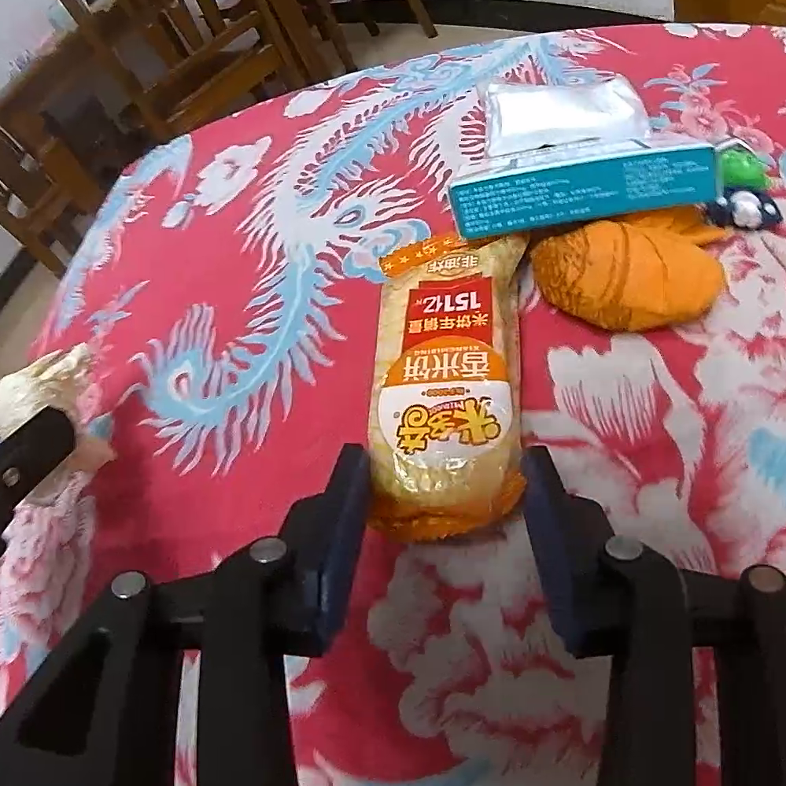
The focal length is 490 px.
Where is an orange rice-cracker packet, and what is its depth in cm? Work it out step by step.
Location: (443, 429)
Opposite edges: (373, 386), (518, 388)
Apparent span = √((518 - 373)² + (388 - 386)²) = 145 px
Physical span ≈ 3.9 cm
Distance from the camera = focal length · physical span / apparent span = 490 · 3.9 / 145 = 13.2 cm
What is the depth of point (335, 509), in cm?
8.9
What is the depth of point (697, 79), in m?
0.22
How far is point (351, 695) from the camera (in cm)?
10.9
